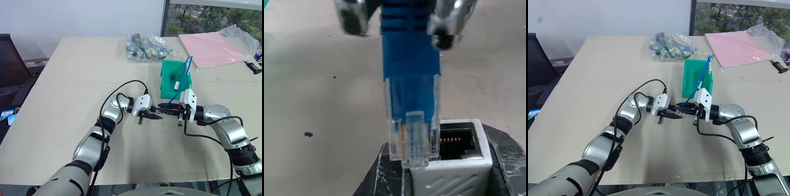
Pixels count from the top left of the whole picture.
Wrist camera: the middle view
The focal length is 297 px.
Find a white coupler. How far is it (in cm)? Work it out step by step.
Pixel: (450, 179)
Opposite edges: (412, 181), (487, 178)
Size in pixels = √((487 − 412)² + (181 − 178)²) = 75 px
Real size ≈ 1.9 cm
Depth = focal length × real size / size in pixels = 297 × 1.9 / 75 = 7.5 cm
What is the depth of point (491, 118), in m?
0.123
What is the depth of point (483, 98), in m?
0.132
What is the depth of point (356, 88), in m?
0.147
